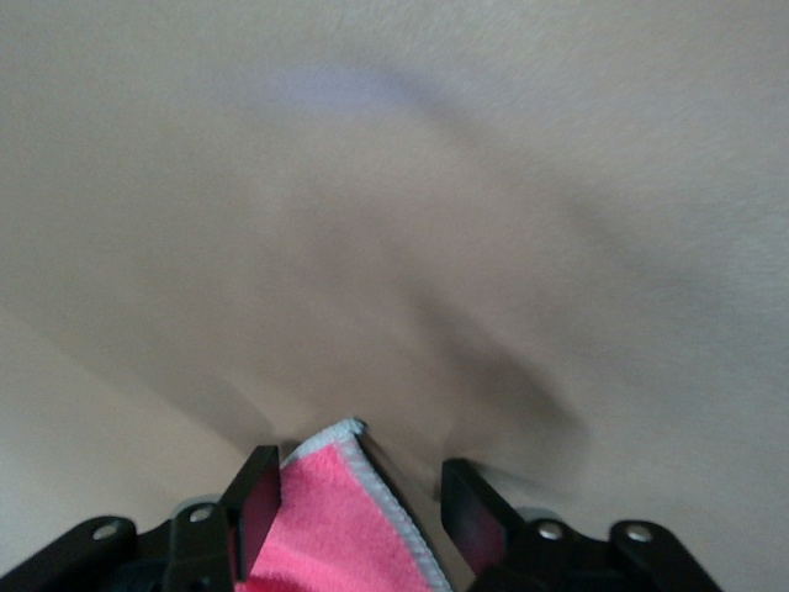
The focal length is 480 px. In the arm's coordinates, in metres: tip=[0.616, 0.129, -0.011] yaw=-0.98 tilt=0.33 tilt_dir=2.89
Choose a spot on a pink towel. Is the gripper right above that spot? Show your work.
Pink towel: pixel (340, 537)
Going straight down, the gripper lands at: (366, 471)
Gap right in the picture ≈ -0.002 m
Gap up in the picture ≈ -0.006 m
Picture right, in the arm's axes = (cos(yaw), sin(yaw)) = (cos(-0.98), sin(-0.98)) = (0.557, -0.830)
Picture up, in the arm's axes = (-sin(yaw), cos(yaw)) = (0.830, 0.557)
Move = gap right × picture right + gap up × picture up = -0.002 × (0.557, -0.830) + (-0.006) × (0.830, 0.557) = (-0.006, -0.002) m
Goal = tip + move = (0.616, 0.129) + (-0.006, -0.002) = (0.610, 0.127) m
Length of the move = √((-0.006)² + (-0.002)²) = 0.006 m
Lined up (within 0.02 m)? 0.006 < 0.02, so yes
